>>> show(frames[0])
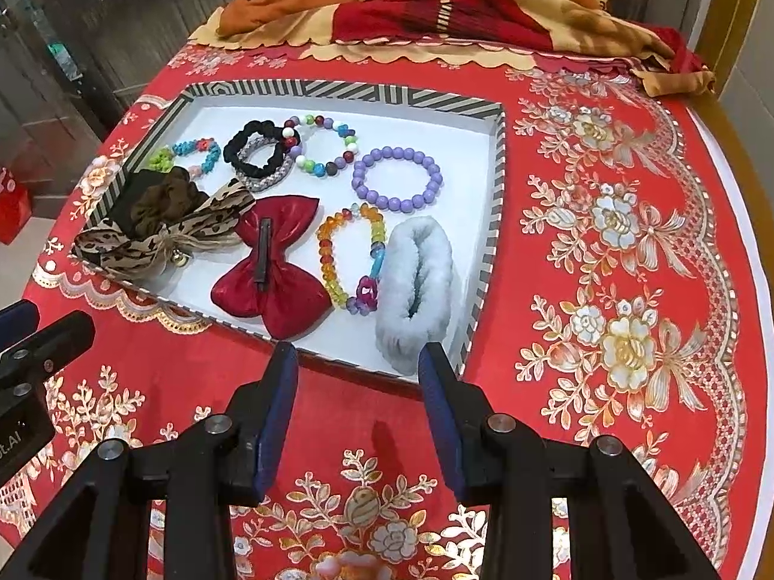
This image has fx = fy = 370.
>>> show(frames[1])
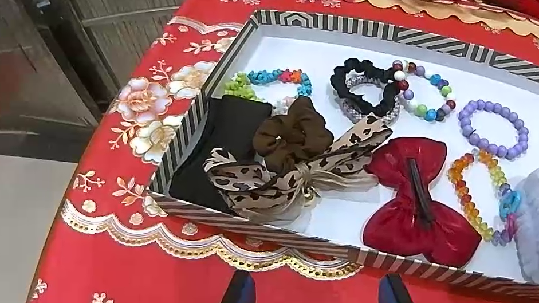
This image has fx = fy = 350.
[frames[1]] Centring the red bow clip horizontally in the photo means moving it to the left.
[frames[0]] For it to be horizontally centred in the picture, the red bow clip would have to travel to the right.
